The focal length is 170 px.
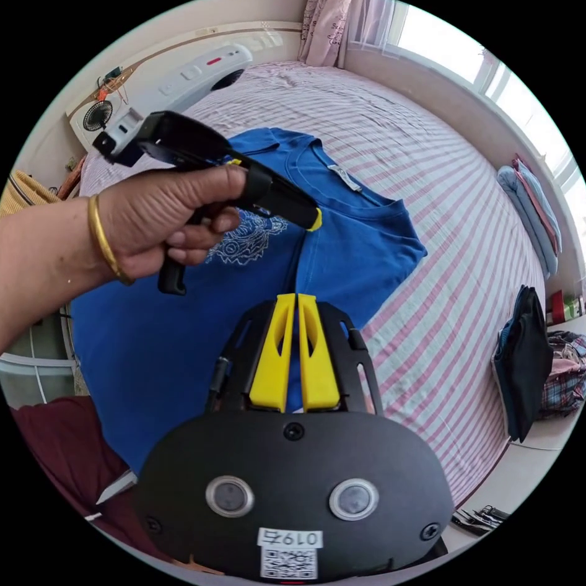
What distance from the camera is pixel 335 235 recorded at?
25.4cm

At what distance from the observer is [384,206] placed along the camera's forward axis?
0.851ft

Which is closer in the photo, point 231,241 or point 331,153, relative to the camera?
point 231,241

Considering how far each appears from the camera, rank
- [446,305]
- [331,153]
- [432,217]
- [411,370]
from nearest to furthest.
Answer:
[411,370], [446,305], [432,217], [331,153]

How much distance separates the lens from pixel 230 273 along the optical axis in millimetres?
233

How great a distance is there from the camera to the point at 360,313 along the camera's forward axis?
224 millimetres

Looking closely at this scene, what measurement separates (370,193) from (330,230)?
5.20 inches

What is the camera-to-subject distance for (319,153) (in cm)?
31.0

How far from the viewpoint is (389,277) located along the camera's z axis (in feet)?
0.770

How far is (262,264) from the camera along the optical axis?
0.238m

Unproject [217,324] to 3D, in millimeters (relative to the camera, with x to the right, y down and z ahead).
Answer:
(-102, 42, 218)

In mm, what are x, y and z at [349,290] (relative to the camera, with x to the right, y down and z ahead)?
(78, -3, 233)

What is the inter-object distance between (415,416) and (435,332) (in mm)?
139

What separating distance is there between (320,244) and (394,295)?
0.138 metres

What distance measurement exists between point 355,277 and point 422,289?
5.13 inches

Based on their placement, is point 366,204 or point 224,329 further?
point 366,204

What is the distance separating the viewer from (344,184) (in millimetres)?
286

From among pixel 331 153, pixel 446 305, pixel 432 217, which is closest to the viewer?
pixel 446 305

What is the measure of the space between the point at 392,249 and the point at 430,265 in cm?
9.0

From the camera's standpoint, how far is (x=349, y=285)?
0.771 feet

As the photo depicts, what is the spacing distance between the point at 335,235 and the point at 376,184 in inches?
6.97

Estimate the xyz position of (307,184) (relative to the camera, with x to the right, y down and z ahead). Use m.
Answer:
(0.026, -0.199, 0.282)
